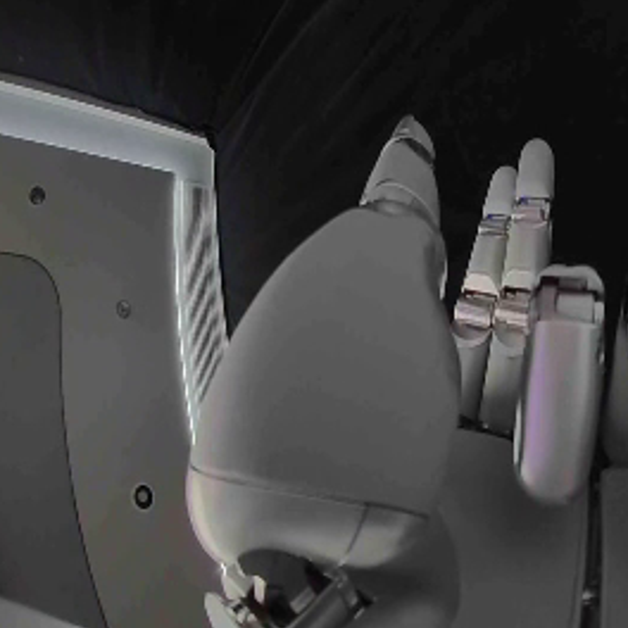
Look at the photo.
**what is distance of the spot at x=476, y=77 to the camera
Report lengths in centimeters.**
50.7

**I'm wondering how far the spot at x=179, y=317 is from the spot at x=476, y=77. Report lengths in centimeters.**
151.0

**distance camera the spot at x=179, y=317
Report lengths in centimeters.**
159.7

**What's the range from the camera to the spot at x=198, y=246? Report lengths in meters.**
1.710

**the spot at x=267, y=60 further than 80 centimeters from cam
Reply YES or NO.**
YES

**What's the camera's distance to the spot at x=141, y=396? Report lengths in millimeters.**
1437

